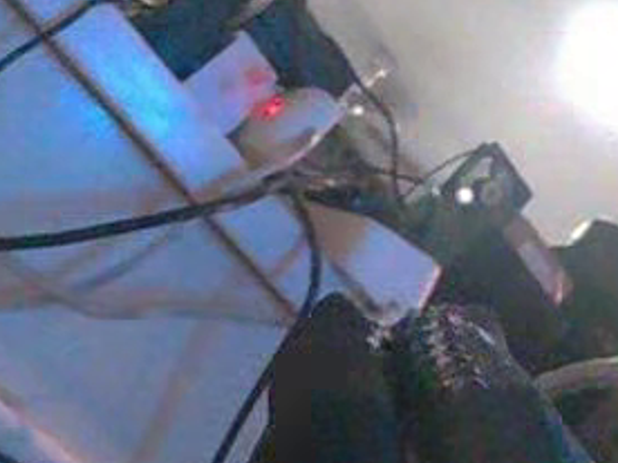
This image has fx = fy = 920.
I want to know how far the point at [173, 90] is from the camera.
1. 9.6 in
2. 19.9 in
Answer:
2
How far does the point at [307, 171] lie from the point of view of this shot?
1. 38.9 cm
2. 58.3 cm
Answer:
2
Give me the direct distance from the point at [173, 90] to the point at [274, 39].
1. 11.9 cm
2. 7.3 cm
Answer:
1
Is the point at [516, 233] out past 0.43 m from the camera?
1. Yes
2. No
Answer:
1
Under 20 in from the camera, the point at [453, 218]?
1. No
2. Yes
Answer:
1
